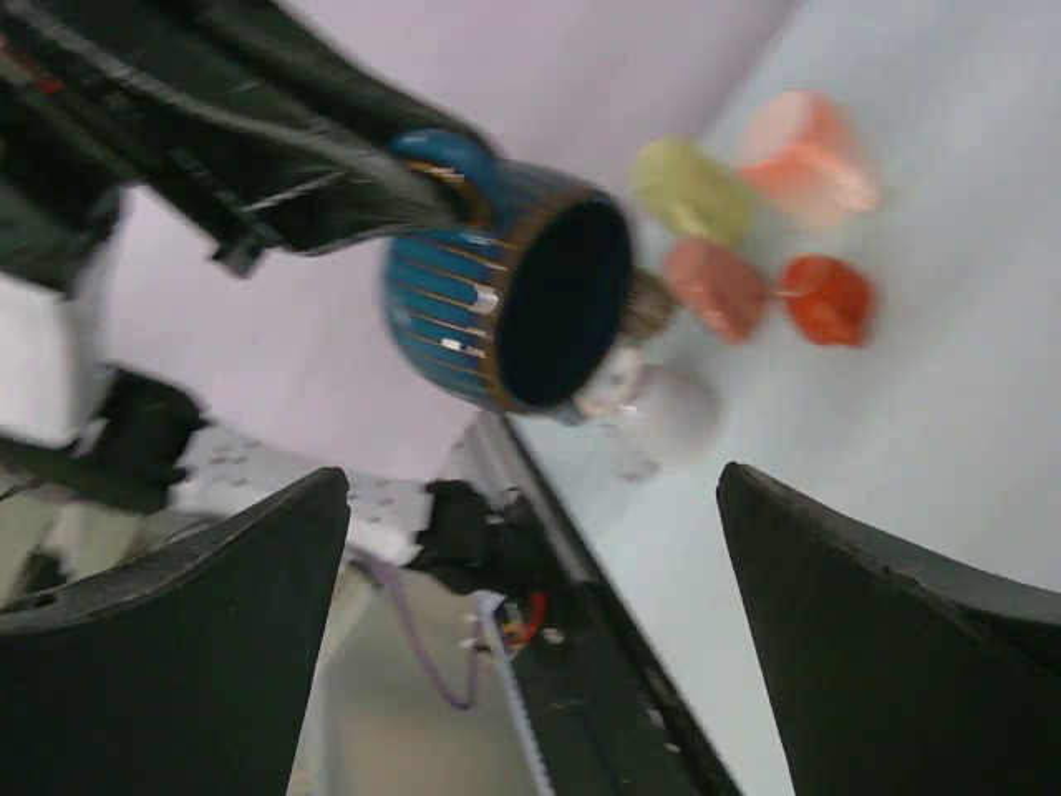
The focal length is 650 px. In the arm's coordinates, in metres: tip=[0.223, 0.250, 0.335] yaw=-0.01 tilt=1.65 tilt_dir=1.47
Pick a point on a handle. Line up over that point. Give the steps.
Handle: at (443, 156)
Spot straight below the gripper: (1056, 765)
Gap right in the image: about 0.016 m (as if seen from straight overhead; perspective puts the point's pixel left of the landing spot)
Gap up in the image: about 0.076 m
Image right, in the arm's axes = (cos(yaw), sin(yaw)) = (cos(-0.01), sin(-0.01)) = (1.000, -0.010)
Image up, in the arm's axes = (-sin(yaw), cos(yaw)) = (0.010, 1.000)
Move = gap right * image right + gap up * image up = 0.016 * (1.000, -0.010) + 0.076 * (0.010, 1.000) = (0.017, 0.076) m
Target = tip + move = (0.223, 0.250) + (0.017, 0.076) = (0.240, 0.326) m
Length of the move = sqrt(0.017^2 + 0.076^2) = 0.078 m
Already lined up (within 0.02 m)? 0.078 >= 0.02, so no
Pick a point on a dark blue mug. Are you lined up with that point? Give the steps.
Dark blue mug: at (506, 302)
Spot straight below the gripper: (1056, 765)
Gap right in the image: about -0.001 m
Gap up in the image: about 0.059 m
Image right, in the arm's axes = (cos(yaw), sin(yaw)) = (cos(-0.01), sin(-0.01)) = (1.000, -0.010)
Image up, in the arm's axes = (-sin(yaw), cos(yaw)) = (0.010, 1.000)
Move = gap right * image right + gap up * image up = -0.001 * (1.000, -0.010) + 0.059 * (0.010, 1.000) = (0.000, 0.059) m
Target = tip + move = (0.223, 0.250) + (0.000, 0.059) = (0.223, 0.309) m
Length of the move = sqrt(0.000^2 + 0.059^2) = 0.059 m
Lined up (within 0.02 m)? 0.059 >= 0.02, so no
